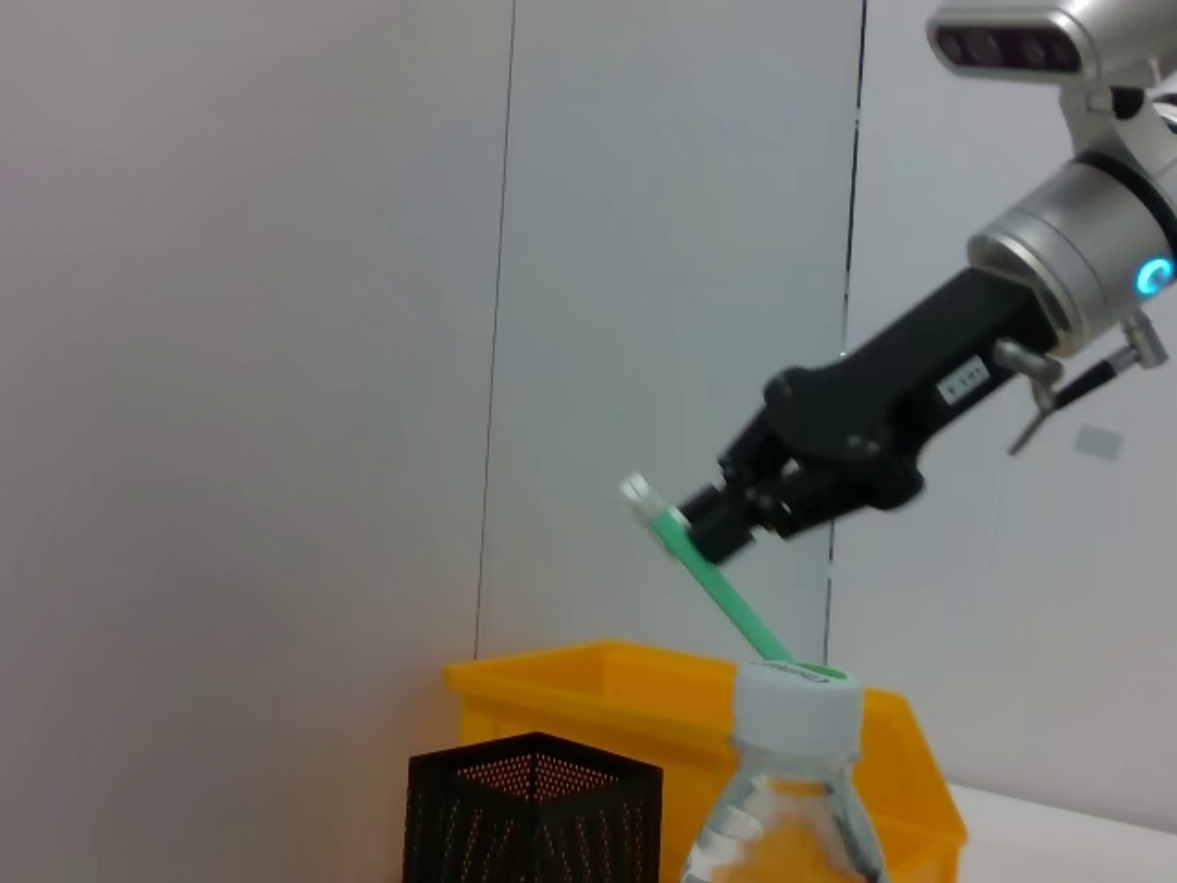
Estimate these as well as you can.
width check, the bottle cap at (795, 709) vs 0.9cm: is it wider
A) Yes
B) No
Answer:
A
